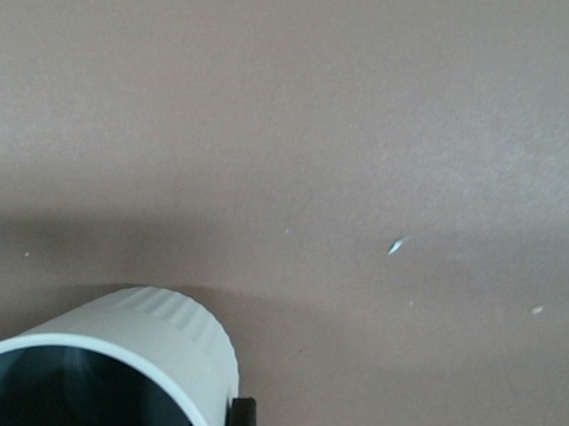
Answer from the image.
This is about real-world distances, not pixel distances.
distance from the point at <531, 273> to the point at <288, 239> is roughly 11 centimetres
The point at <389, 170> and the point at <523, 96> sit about 6 centimetres from each other.
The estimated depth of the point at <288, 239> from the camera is 22 centimetres.
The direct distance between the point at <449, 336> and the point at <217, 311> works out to 10 centimetres.
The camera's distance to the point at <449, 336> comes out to 22 centimetres.
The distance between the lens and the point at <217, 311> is 22 centimetres.
